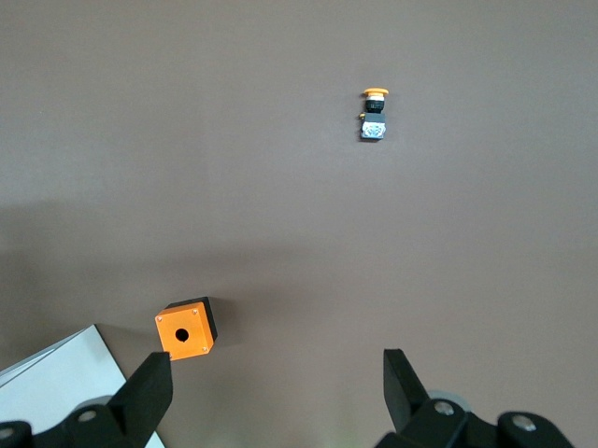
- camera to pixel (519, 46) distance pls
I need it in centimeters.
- around 57.8cm
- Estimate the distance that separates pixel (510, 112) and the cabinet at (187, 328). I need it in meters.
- around 0.631m
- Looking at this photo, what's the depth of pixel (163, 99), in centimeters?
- around 59.4cm
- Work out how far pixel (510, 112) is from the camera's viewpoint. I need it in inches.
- around 23.2in
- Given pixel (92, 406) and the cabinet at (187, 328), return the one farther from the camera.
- the cabinet at (187, 328)
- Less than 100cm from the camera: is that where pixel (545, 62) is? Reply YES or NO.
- YES
